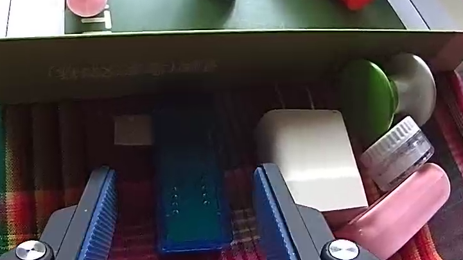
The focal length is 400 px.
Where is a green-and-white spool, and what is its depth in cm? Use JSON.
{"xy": [383, 86], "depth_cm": 13.4}
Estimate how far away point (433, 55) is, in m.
0.171
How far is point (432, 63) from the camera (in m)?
0.179
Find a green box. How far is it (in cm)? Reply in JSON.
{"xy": [184, 61], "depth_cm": 13.3}
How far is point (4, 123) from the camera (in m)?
0.134
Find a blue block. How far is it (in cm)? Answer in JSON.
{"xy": [187, 150], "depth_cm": 12.6}
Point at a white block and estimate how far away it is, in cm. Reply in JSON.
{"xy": [313, 157], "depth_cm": 12.5}
